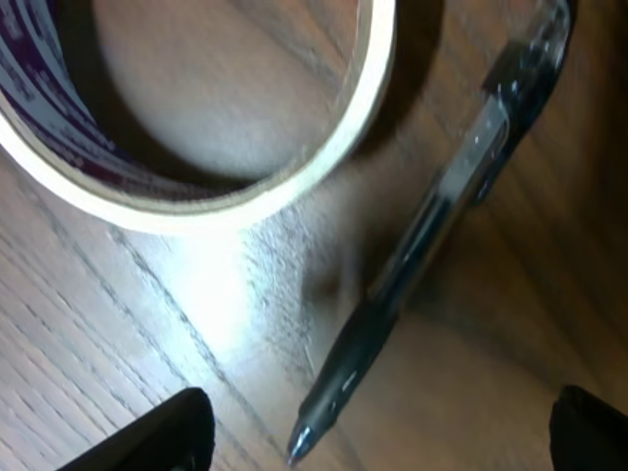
**Does the ray from the fingers go within 35 mm of the black pen?**
no

**Report the distance the black pen lies ahead of the fingertips along the gripper's heading.**
around 36 mm

